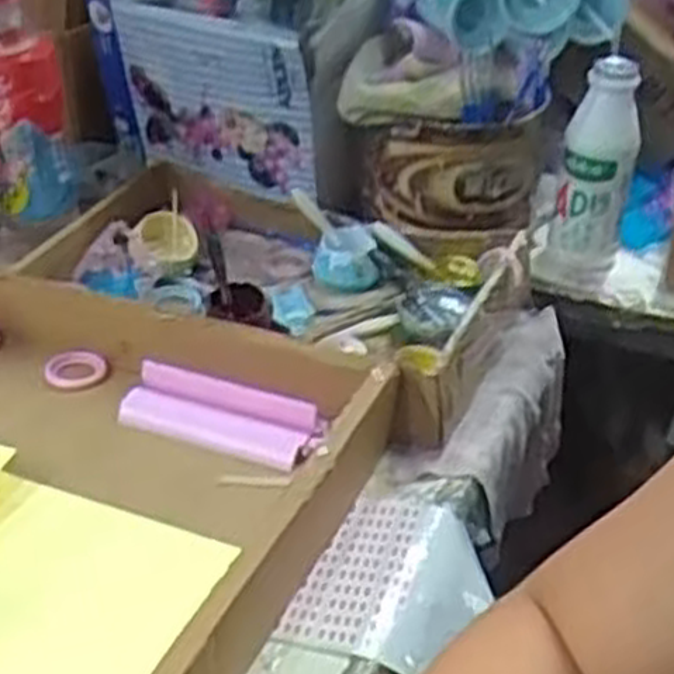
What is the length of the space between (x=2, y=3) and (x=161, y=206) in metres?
0.17

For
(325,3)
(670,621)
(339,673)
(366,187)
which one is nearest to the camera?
(670,621)

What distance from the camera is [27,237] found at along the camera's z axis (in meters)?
0.79

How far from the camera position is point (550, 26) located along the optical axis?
727mm

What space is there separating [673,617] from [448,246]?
460 mm

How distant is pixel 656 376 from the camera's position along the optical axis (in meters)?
1.02

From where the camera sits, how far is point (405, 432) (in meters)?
0.64

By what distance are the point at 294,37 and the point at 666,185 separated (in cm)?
34.8

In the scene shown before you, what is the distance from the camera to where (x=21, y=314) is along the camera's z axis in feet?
2.28

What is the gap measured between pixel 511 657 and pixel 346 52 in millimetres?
508

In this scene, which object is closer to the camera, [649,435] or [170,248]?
[170,248]

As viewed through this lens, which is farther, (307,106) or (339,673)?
(307,106)

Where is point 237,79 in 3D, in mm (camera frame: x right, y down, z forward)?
(-70, -180, 778)

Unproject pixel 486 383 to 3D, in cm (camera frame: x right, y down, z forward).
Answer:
(9.1, 2.8, 68.3)

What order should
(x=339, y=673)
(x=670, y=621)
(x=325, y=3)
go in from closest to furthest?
(x=670, y=621) < (x=339, y=673) < (x=325, y=3)

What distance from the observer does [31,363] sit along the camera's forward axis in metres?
0.69

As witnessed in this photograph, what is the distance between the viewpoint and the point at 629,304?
79.5cm

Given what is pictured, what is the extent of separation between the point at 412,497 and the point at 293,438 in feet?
0.24

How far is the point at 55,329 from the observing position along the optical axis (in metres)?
0.69

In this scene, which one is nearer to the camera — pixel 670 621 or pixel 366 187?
pixel 670 621

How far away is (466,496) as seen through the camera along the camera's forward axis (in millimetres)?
614

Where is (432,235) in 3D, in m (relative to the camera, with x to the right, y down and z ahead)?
(0.067, -0.071, 0.781)
